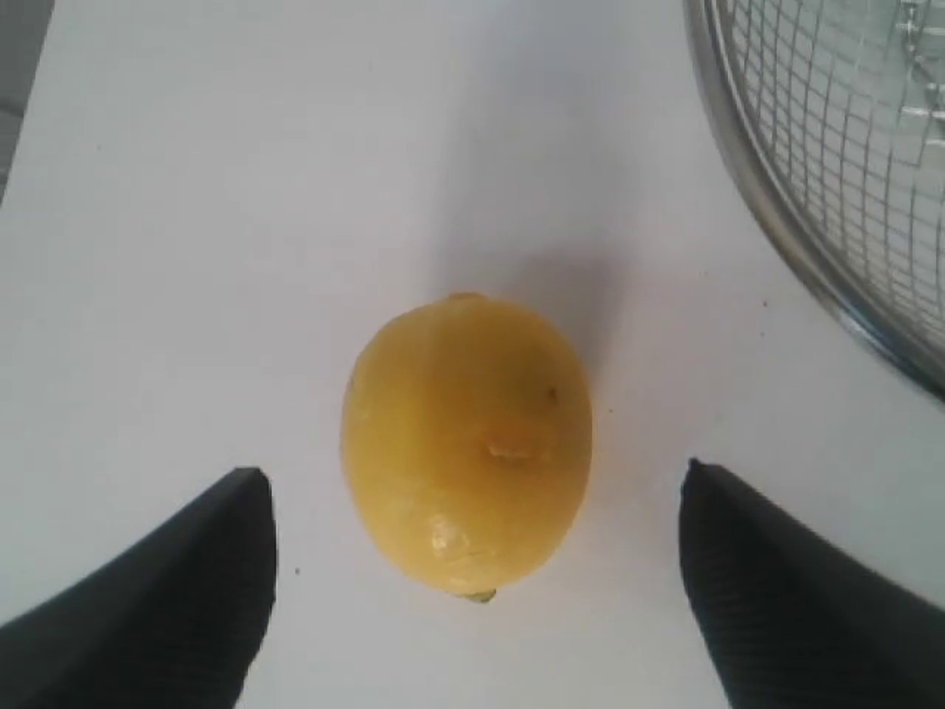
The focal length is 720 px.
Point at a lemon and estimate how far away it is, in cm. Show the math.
Position in the image: (468, 440)
Opposite edges: (430, 585), (501, 302)
Apparent span = √((501 − 430)² + (585 − 302)²) = 292 px
Actual span ≈ 6.3 cm
Distance = focal length × actual span / apparent span = 720 × 6.3 / 292 = 15.5 cm
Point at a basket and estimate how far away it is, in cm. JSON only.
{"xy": [790, 244], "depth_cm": 12.4}
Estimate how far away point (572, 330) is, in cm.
20.2
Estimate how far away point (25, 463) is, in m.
0.271
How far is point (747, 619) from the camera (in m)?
0.095
